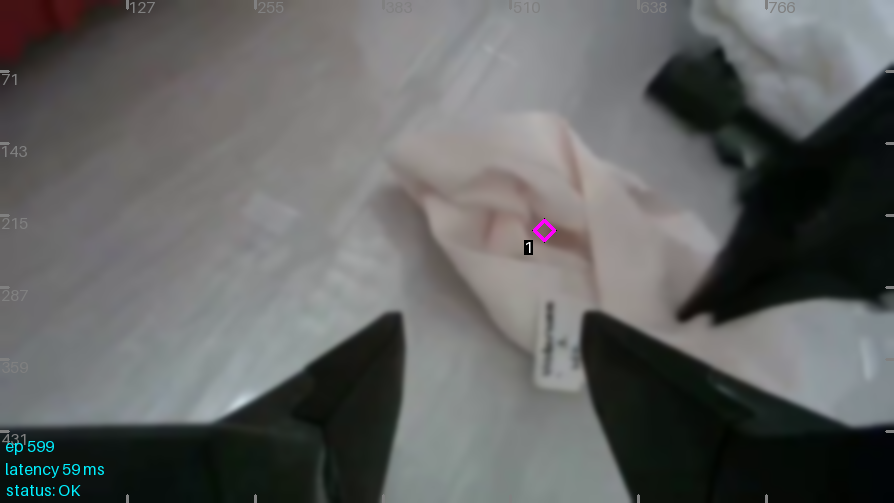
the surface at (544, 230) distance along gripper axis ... 0.170 meters
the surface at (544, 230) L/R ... right
